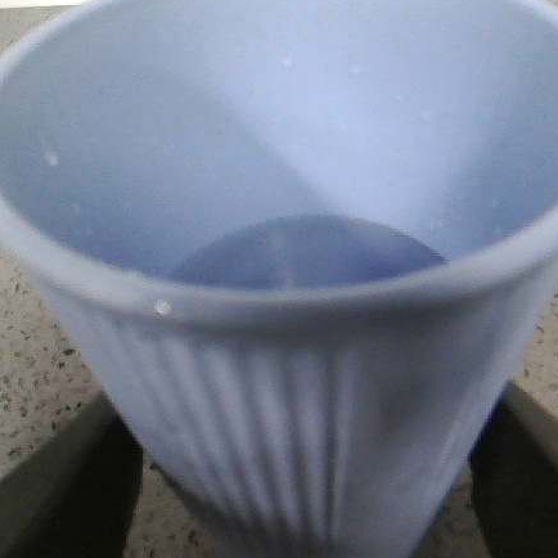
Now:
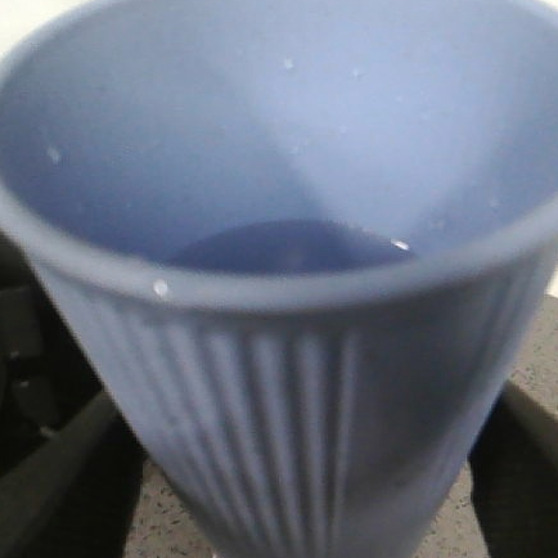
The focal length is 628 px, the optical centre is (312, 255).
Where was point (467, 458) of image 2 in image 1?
on the gripper
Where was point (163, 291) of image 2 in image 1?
moved
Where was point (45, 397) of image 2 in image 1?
out of view
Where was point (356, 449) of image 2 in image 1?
moved
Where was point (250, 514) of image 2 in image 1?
moved
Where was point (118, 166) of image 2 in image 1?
moved
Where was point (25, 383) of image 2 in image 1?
out of view
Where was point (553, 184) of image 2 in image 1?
moved
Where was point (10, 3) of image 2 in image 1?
out of view
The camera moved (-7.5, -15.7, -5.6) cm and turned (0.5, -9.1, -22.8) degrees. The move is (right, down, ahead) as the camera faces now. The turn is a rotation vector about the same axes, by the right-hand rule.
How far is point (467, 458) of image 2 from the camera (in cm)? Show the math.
Same point in image 1: it moves with the camera, so can't triangulate
Depth by eye ≈ 8.5 cm
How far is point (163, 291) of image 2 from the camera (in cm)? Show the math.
Same point in image 1: it moved, so can't triangulate
Depth by eye ≈ 5.7 cm
